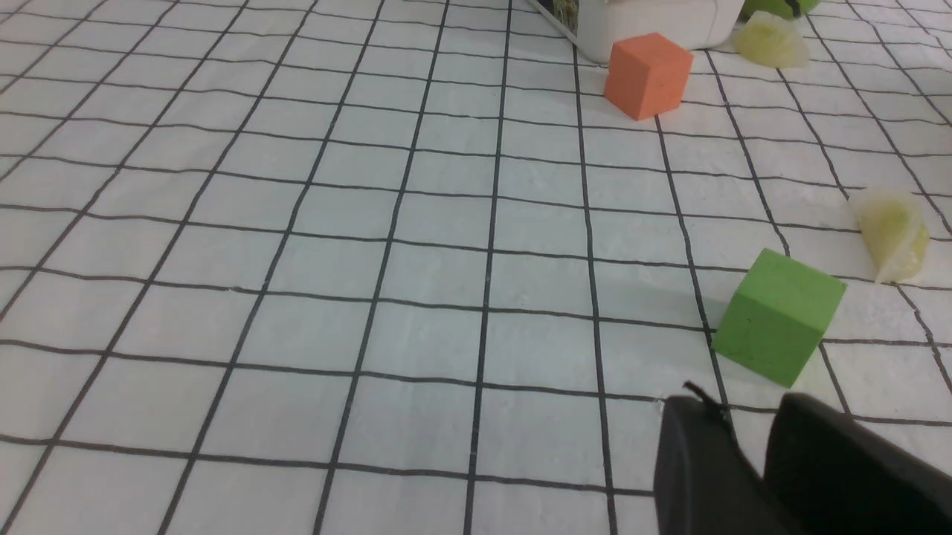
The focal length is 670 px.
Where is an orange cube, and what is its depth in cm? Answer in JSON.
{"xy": [649, 64], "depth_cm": 38.7}
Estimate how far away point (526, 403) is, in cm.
25.4
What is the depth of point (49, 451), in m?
0.227
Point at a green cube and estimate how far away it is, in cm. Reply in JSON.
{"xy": [785, 302], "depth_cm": 25.5}
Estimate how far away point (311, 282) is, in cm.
29.3
